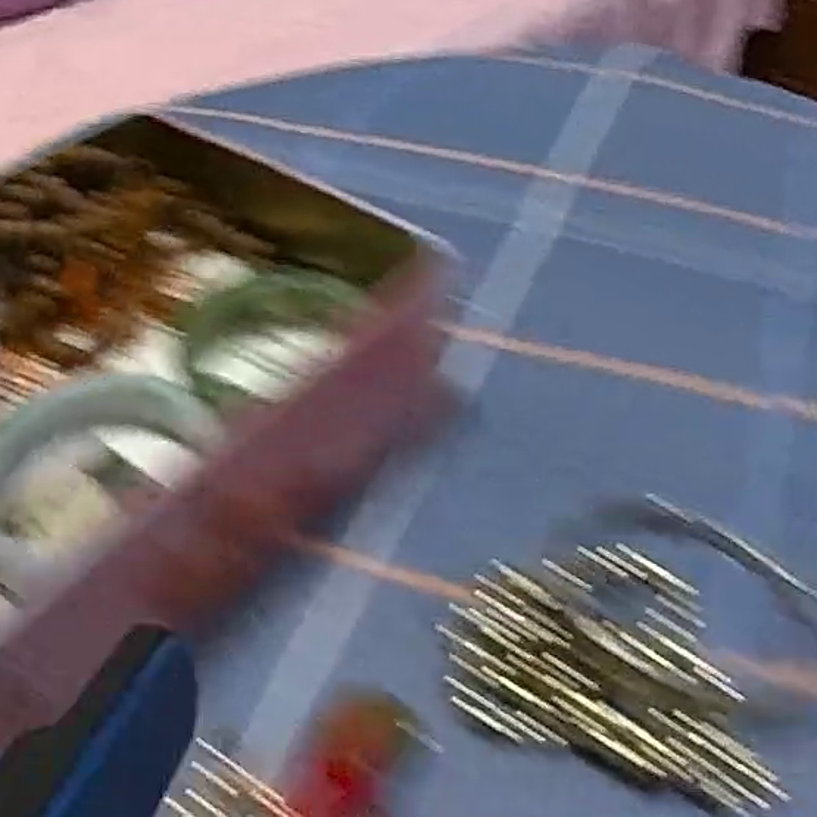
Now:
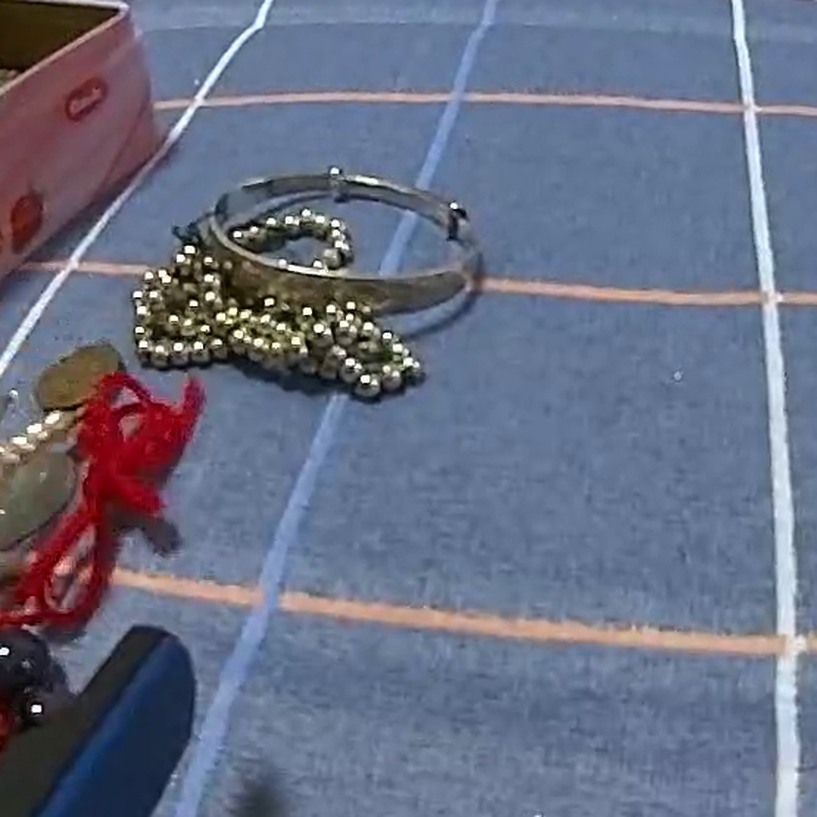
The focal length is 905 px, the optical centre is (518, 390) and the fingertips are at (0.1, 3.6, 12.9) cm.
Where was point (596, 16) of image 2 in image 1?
out of view
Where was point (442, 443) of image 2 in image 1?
out of view
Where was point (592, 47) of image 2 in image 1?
out of view
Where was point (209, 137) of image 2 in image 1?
[502, 398]
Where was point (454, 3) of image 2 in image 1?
[744, 251]
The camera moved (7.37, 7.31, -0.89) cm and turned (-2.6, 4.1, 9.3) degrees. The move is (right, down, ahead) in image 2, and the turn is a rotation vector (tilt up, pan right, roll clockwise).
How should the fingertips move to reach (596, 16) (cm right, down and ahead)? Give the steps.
Match in image 1: out of view, so can't triangulate
Estimated depth ≈ 31.0 cm
Right of the camera ≈ 2.9 cm
Down from the camera ≈ -13.7 cm
Offset = (right, down, depth) − fingertips = (2.9, -13.7, 31.0) − (0.1, 3.6, 12.9) = (2.8, -17.3, 18.1) cm
Between the fingers? no
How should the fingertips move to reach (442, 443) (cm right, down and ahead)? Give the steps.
Match in image 1: out of view, so can't triangulate
Estimated depth ≈ 18.0 cm
Right of the camera = (x − centre x) × depth ÷ focal length = (442 − 518) × 18.0 ÷ 905 = -1.5 cm
Down from the camera = (y − centre y) × depth ÷ focal length = (443 − 390) × 18.0 ÷ 905 = 1.1 cm
Offset = (right, down, depth) − fingertips = (-1.5, 1.1, 18.0) − (0.1, 3.6, 12.9) = (-1.6, -2.5, 5.1) cm
Between the fingers? no
